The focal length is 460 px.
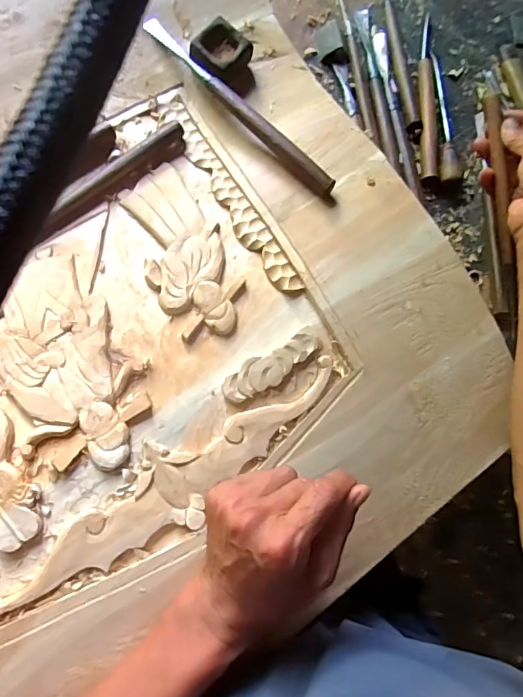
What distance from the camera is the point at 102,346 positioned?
38.4 cm

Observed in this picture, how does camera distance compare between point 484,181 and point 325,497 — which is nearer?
point 325,497

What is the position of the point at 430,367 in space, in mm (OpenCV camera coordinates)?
(153, 17, 421)

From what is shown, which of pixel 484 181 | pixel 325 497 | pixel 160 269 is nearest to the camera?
pixel 325 497

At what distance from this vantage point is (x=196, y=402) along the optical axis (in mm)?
389

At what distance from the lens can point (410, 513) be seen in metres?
0.420

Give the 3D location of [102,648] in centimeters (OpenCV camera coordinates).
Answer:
(-12.0, 22.6, 34.9)

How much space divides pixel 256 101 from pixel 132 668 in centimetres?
51.1

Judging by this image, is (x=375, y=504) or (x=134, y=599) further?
(x=375, y=504)

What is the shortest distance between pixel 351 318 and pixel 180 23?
0.352m

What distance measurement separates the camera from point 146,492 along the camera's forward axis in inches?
14.35

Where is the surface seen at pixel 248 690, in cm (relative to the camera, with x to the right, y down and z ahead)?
(-0.9, 24.7, 33.3)

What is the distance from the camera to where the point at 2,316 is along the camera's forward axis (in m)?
0.389

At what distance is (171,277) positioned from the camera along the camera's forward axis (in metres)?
0.405

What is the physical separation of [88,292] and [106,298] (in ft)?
0.052

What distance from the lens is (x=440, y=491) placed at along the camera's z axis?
1.409 ft

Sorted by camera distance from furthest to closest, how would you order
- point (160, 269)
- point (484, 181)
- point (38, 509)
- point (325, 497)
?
point (484, 181) → point (160, 269) → point (38, 509) → point (325, 497)

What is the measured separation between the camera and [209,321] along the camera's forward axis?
0.397 metres

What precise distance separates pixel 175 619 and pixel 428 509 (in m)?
0.239

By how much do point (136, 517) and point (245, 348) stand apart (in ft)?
0.528

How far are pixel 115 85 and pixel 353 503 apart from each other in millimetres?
446

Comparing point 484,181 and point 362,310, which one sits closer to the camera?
point 362,310

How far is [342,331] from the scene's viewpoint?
1.340 ft
